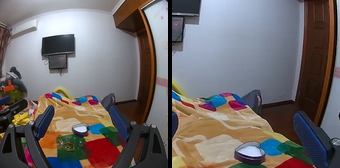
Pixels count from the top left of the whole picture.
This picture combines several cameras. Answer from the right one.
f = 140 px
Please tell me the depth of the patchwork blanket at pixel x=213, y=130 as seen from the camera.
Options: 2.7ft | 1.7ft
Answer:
1.7ft
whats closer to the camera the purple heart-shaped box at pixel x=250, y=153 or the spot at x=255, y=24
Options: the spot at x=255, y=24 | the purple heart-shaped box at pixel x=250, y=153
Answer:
the purple heart-shaped box at pixel x=250, y=153
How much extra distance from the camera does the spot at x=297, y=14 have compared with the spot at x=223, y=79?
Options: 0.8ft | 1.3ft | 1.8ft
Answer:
1.3ft
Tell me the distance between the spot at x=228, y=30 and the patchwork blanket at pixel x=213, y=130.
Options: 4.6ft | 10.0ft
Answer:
4.6ft
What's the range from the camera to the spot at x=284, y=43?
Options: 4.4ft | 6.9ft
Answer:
6.9ft
